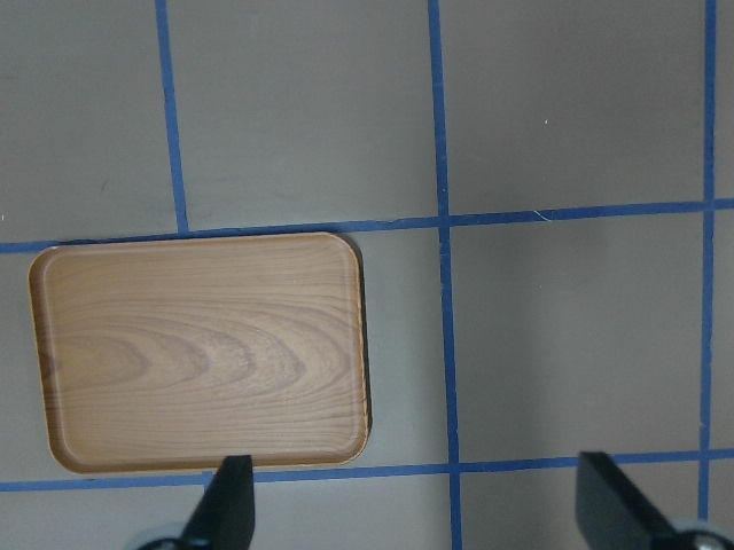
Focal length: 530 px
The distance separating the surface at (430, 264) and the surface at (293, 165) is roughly 15.7 cm.
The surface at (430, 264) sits 49.8 cm from the camera.
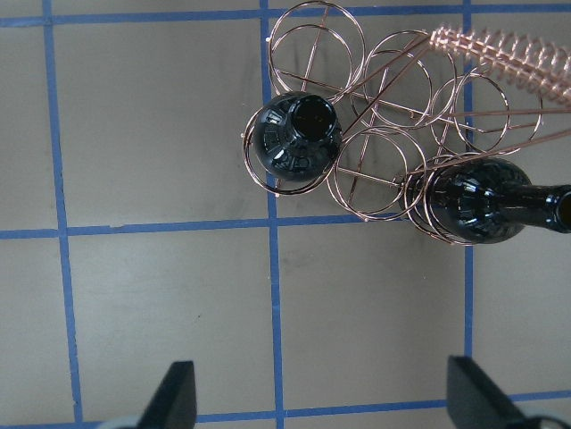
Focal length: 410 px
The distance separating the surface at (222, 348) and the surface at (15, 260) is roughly 26.3 cm.
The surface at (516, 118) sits 48.9 cm from the camera.
